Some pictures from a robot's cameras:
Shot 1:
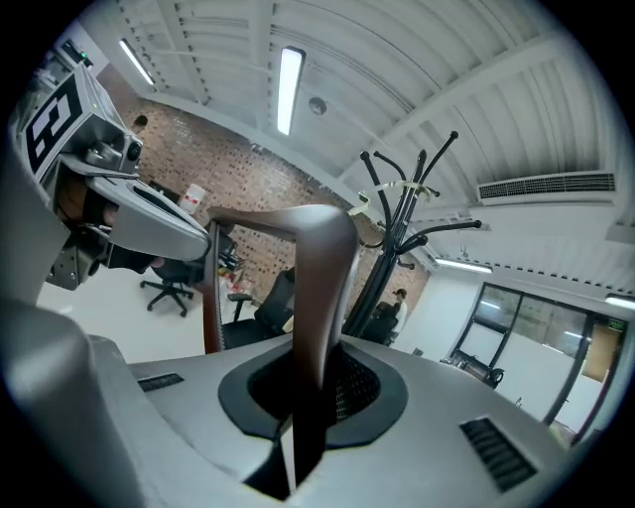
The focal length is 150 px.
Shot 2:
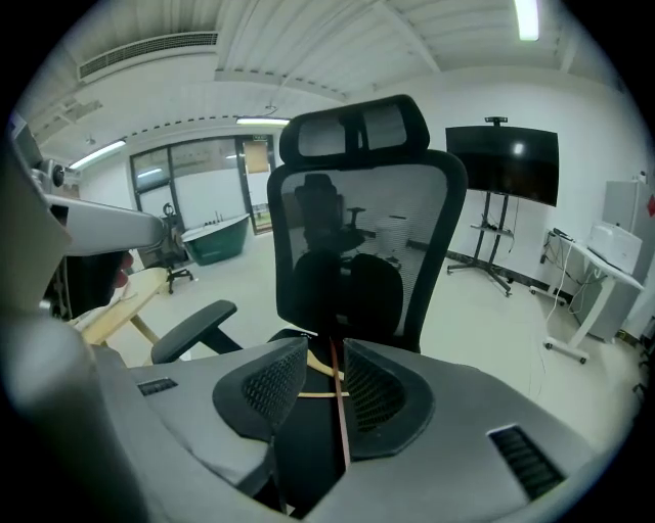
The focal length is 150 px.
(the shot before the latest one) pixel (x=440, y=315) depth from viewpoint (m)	4.1
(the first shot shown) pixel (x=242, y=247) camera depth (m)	3.1
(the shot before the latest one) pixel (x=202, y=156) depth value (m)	2.5
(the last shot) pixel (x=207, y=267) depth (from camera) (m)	3.3
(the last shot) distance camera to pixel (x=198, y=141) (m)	3.6
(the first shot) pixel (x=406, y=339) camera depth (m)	4.7
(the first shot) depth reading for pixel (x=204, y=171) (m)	2.6
